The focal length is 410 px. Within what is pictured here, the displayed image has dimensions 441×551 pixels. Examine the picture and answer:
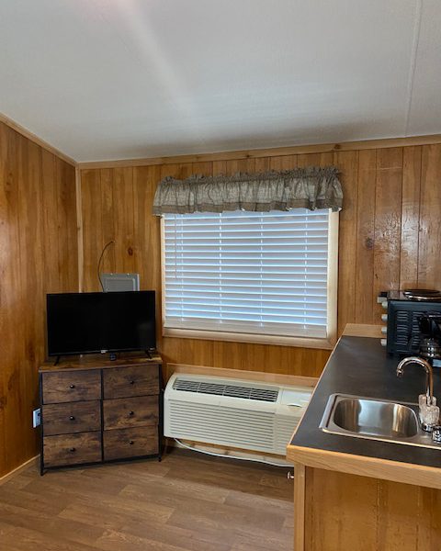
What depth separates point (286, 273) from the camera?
2959mm

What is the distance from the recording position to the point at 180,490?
2.68m

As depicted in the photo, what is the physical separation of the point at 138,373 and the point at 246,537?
4.25 ft

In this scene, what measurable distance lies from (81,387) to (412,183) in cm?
266

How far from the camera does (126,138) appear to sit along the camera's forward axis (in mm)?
2885

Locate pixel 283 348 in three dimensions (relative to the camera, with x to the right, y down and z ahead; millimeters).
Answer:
(464, 538, 2986)

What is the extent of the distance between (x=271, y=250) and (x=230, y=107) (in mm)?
1055

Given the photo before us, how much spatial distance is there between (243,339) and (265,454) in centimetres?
86

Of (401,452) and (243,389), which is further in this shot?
(243,389)

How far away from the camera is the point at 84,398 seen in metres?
2.90

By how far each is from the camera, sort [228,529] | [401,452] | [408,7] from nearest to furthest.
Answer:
[401,452], [408,7], [228,529]

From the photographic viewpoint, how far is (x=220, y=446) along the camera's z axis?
314 cm

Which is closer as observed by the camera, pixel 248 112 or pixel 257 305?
pixel 248 112

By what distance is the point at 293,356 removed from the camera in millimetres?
2967

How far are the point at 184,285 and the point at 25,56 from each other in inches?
72.1

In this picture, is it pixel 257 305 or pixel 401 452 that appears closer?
pixel 401 452

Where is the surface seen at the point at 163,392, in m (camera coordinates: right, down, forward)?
(-0.44, 0.91, 3.13)

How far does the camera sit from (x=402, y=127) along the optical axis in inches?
97.2

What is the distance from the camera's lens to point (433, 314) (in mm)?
2131

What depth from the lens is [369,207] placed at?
2721 mm

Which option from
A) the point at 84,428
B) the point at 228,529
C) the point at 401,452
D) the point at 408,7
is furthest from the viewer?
the point at 84,428

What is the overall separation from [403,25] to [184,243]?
80.1 inches

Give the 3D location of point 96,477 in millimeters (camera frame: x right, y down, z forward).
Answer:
(-868, 1412, 2824)
